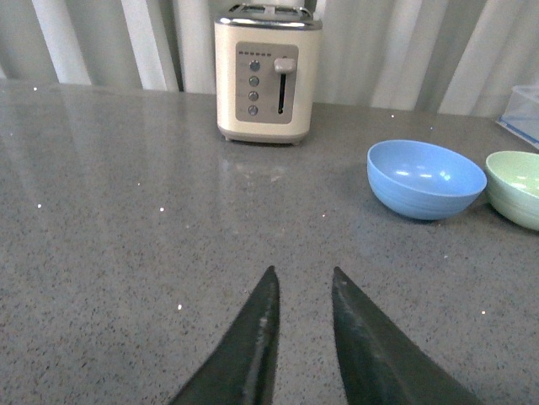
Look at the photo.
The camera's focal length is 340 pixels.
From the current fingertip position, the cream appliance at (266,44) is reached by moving 1.2 cm left, 3.4 cm up and 41.8 cm forward.
